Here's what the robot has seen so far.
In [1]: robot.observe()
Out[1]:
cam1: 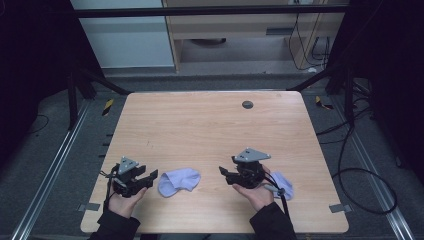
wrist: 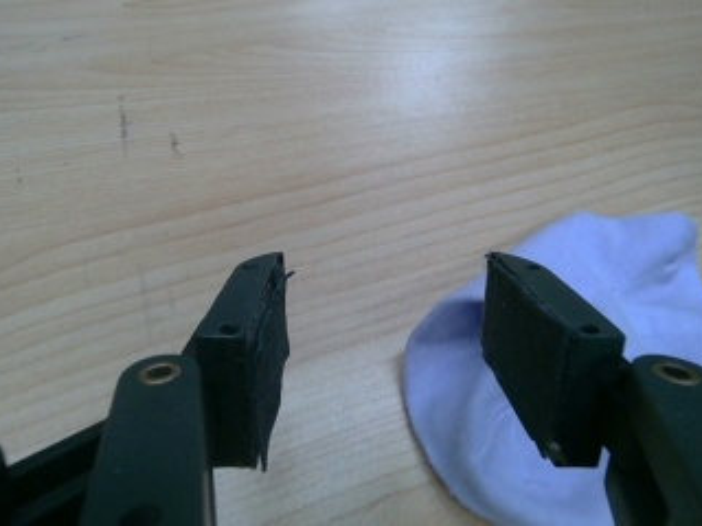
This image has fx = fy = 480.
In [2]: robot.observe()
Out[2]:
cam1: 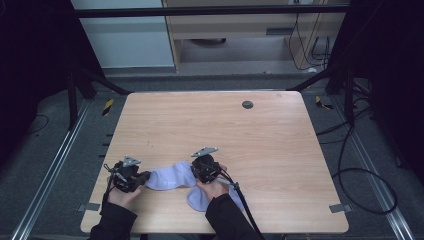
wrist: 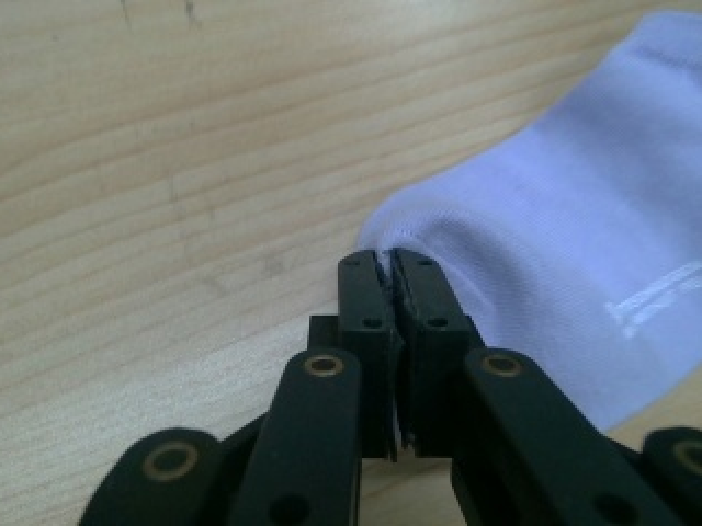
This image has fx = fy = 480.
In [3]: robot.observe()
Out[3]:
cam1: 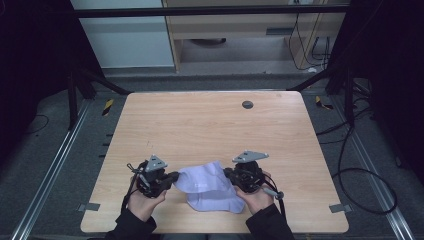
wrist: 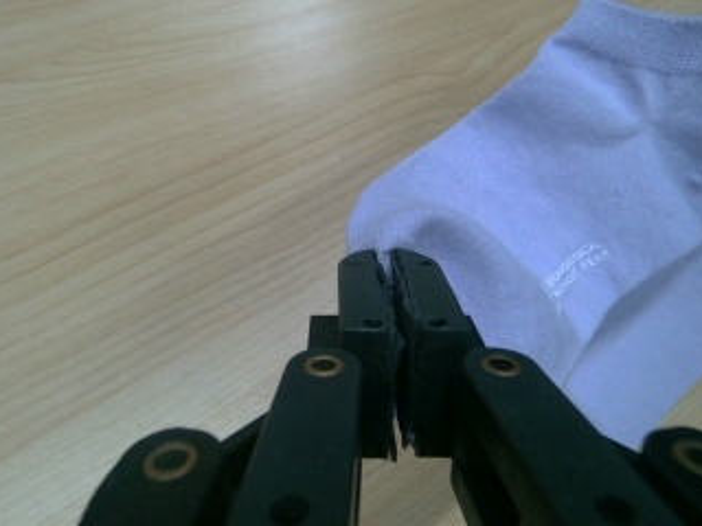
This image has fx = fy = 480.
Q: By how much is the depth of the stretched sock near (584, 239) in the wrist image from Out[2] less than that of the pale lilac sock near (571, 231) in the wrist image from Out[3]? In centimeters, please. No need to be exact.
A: 3 cm
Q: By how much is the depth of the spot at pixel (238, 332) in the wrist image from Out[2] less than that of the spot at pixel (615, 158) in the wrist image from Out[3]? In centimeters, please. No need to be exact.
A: 4 cm
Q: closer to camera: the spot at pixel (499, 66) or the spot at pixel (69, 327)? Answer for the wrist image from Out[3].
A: the spot at pixel (69, 327)
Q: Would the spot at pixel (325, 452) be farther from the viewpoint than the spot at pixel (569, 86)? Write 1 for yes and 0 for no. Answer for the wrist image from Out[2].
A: 0
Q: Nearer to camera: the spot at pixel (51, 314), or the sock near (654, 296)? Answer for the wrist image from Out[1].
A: the spot at pixel (51, 314)
